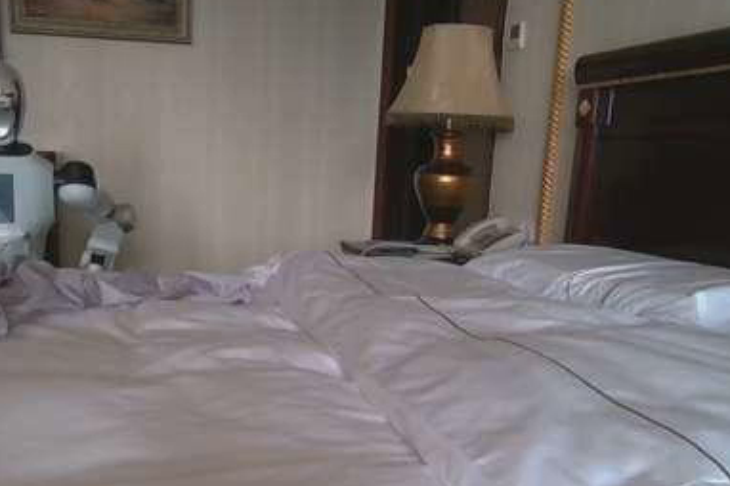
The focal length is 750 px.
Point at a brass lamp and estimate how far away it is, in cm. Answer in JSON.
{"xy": [453, 92], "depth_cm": 241.0}
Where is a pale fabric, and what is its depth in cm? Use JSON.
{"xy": [618, 280], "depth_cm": 152.6}
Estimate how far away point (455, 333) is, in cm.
99.4
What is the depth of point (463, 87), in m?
2.410
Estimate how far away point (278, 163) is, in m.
3.753
